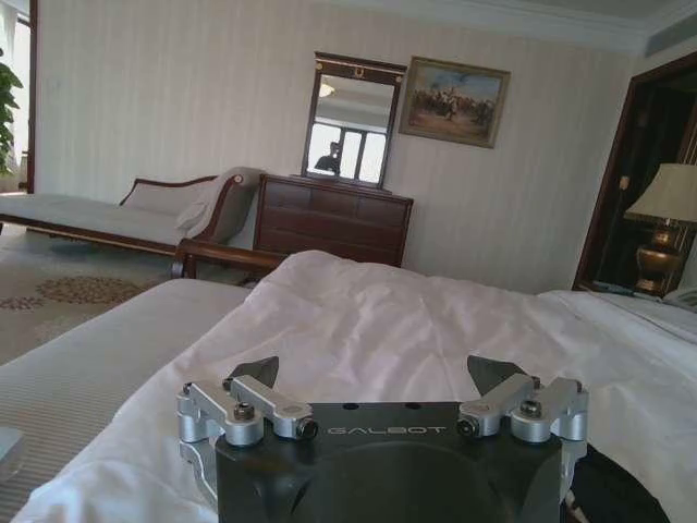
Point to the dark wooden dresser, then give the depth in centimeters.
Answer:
(332, 218), 320.4 centimeters

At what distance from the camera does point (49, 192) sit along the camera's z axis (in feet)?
12.22

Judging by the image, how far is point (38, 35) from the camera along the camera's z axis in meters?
3.48

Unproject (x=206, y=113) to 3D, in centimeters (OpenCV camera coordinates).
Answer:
(-118.7, -126.7, 354.1)

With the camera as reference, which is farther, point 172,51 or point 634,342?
point 172,51

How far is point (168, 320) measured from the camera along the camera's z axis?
4.260 ft

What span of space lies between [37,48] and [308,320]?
4.00m

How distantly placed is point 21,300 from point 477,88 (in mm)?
3409

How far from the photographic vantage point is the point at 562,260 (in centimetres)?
363.9

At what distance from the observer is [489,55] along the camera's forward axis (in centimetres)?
336.2

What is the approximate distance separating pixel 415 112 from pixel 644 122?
1714mm

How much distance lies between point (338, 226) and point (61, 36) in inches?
108.69

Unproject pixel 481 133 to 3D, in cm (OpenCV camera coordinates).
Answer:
(106.9, -108.3, 347.4)

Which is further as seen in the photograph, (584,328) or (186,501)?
(584,328)

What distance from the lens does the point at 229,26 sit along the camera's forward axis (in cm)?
339.9

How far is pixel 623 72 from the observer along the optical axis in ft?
10.96

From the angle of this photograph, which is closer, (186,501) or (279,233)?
(186,501)

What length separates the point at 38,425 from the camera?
0.76m
